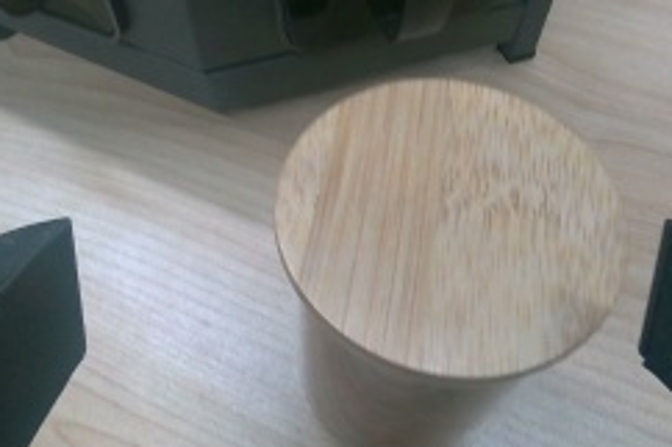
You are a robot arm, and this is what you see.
> Edge to edge, how wide is the round wooden lid?
Roughly 2.3 inches
